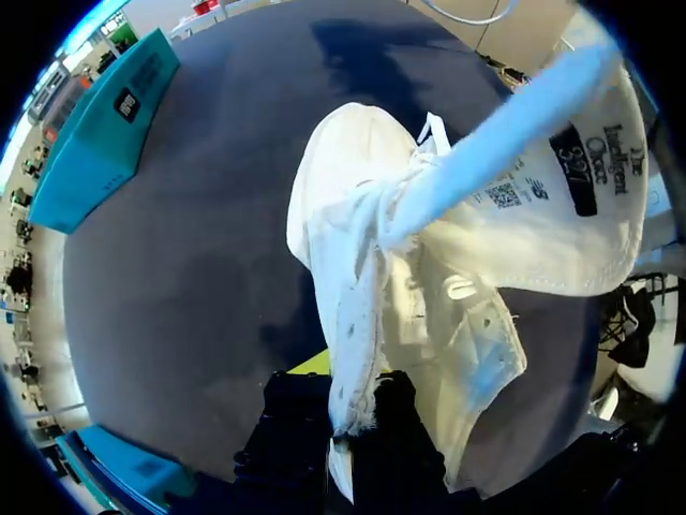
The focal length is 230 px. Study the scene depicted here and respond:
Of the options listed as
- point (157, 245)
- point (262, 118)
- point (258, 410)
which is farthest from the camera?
point (262, 118)

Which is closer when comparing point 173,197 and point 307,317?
point 307,317

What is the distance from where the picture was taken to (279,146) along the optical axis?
8.08 inches

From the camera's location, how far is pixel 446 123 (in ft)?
0.688

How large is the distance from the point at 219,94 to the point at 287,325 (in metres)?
0.328

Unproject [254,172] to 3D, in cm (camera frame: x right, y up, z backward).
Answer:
(-8.6, 9.0, -20.1)

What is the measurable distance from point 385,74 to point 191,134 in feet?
0.891

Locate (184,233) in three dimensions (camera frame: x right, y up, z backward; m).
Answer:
(-0.161, 0.030, -0.192)

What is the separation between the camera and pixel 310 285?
18.3 cm

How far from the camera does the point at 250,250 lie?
0.189 m

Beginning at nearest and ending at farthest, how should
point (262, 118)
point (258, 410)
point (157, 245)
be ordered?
point (258, 410), point (157, 245), point (262, 118)

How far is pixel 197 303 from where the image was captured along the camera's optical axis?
18.1 cm

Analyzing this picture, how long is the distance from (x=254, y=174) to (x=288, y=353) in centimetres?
17.0

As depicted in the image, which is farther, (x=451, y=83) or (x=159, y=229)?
(x=451, y=83)

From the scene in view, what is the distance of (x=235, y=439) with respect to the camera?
15.9 cm

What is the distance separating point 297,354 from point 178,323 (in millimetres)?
127

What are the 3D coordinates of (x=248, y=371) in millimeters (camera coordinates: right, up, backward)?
(-82, -96, -172)

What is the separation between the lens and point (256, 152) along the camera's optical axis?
0.672 feet

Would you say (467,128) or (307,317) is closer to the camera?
(307,317)

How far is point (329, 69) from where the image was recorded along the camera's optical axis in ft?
0.749

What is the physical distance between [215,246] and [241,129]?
0.461 feet

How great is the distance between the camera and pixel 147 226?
0.640 ft

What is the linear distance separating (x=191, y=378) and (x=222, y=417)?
1.99 inches
